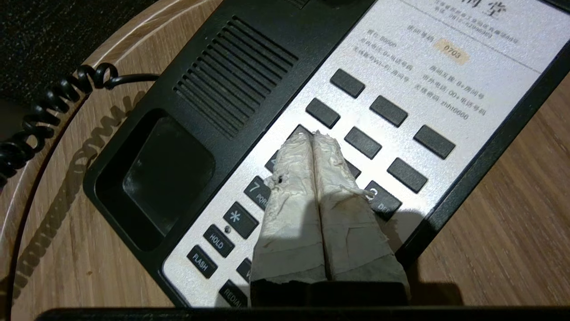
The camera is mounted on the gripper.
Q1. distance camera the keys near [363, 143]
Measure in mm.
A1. 124 mm

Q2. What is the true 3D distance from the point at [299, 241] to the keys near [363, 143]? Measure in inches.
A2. 2.5 in

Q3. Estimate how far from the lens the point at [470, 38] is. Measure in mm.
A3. 123 mm

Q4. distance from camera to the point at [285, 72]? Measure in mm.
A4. 141 mm

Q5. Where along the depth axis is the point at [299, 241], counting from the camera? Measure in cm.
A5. 7.4 cm

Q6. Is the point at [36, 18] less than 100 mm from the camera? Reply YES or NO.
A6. NO

